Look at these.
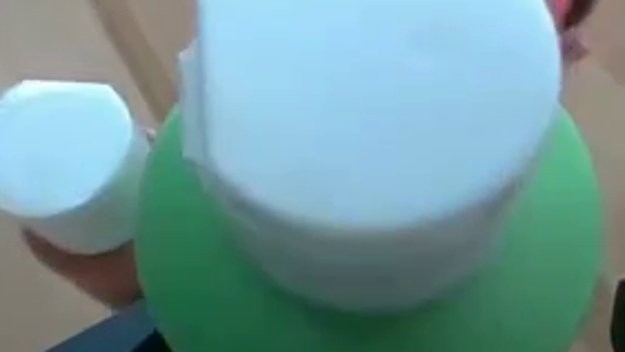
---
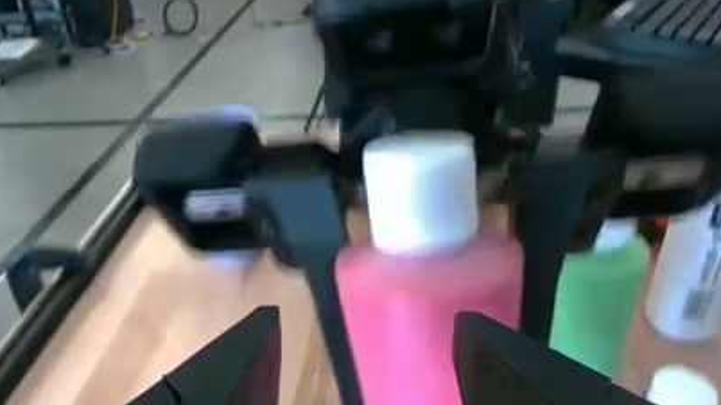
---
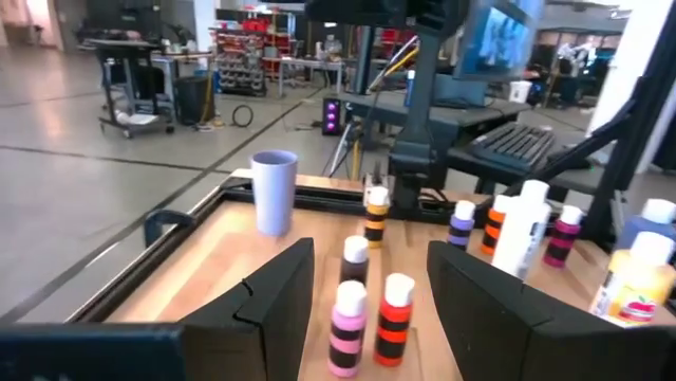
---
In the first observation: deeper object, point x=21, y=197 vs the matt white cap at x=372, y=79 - Point x=21, y=197.
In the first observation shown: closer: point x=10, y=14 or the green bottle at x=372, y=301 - The green bottle at x=372, y=301.
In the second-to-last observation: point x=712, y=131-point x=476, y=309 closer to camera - Point x=476, y=309.
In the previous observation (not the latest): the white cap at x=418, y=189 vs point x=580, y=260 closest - The white cap at x=418, y=189.
